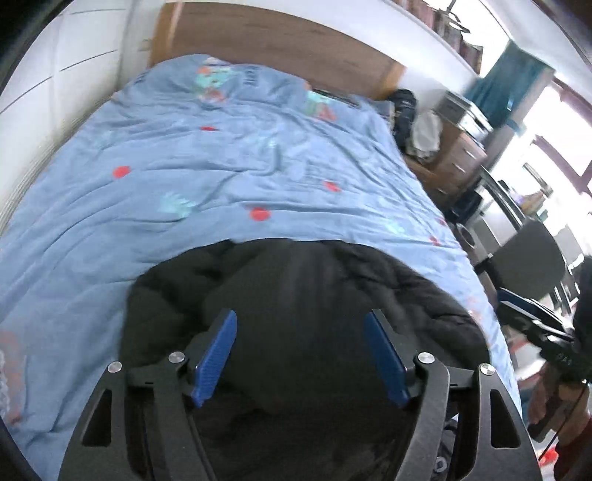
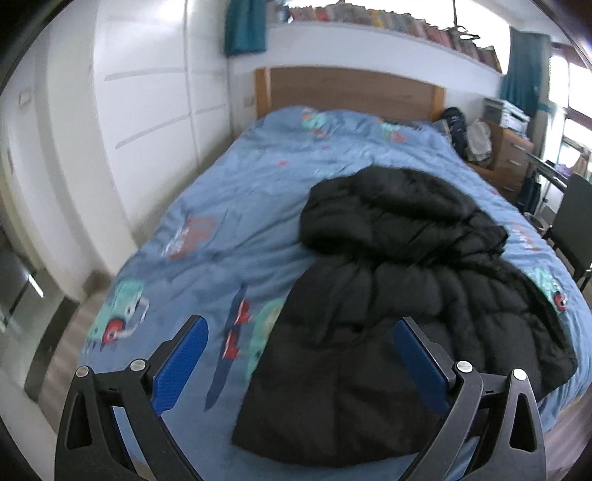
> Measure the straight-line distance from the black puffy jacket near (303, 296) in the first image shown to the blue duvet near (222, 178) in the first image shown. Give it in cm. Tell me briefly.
Roughly 35.8 centimeters.
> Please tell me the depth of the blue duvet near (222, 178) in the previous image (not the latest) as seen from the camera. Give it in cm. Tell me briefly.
46.5 centimeters.
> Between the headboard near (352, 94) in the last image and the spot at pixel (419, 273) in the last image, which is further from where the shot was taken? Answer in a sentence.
I think the headboard near (352, 94) in the last image.
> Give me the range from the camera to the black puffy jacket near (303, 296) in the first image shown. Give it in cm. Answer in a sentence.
It's 23.3 centimeters away.
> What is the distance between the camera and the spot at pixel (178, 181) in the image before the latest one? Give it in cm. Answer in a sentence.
It's roughly 41.3 centimeters from the lens.
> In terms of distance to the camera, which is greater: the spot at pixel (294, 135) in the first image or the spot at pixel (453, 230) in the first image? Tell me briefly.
The spot at pixel (453, 230) in the first image.
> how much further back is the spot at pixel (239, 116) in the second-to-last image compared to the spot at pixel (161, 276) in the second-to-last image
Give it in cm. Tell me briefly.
Just about 46.0 centimeters.
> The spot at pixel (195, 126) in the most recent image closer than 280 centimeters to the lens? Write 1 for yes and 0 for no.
1
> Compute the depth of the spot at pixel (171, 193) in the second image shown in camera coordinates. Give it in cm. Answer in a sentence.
It's about 105.5 centimeters away.
